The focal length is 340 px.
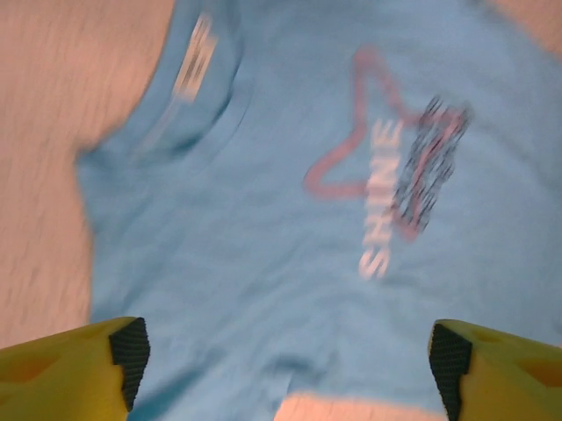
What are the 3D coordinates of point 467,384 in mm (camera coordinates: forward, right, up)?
(75, 41, -39)

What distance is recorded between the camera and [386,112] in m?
0.310

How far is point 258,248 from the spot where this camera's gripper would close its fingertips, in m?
0.188

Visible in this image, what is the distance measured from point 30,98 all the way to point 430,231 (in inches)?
13.83

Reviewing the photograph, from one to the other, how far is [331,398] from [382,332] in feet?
0.265

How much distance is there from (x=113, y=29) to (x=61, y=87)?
5.0 cm

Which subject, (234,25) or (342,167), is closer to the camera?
(234,25)

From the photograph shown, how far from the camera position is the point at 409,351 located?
36.1 centimetres

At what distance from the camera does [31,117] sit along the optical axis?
0.211m

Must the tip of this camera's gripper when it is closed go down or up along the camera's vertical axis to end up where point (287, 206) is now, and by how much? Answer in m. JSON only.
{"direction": "up", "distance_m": 0.037}

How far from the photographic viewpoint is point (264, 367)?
297mm

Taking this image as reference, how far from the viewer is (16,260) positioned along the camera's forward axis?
21.8cm

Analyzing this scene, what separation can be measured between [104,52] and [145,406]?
25.8cm

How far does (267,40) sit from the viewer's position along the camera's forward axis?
0.853 ft

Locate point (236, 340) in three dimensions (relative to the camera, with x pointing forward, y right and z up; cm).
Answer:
(28.4, -3.7, -10.9)

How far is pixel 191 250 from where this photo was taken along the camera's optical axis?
26.0 centimetres

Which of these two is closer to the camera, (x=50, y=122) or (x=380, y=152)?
(x=50, y=122)

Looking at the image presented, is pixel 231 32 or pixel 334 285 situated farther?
pixel 334 285

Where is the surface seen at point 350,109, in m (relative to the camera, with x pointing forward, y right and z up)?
(0.295, 0.060, 0.087)

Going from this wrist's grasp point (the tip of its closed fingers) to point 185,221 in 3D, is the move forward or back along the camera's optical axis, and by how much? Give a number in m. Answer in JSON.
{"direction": "forward", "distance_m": 0.162}

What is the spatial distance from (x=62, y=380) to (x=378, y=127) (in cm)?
29.7

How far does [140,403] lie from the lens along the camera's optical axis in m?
0.259

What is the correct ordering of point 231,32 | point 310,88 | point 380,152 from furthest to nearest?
point 380,152
point 310,88
point 231,32

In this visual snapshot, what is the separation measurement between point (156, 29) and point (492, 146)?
0.346 metres

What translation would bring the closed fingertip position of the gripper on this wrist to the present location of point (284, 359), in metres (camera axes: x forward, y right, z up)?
(0.210, 0.002, -0.099)

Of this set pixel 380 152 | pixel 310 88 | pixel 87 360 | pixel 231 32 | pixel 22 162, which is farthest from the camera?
pixel 380 152

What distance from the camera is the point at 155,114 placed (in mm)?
238
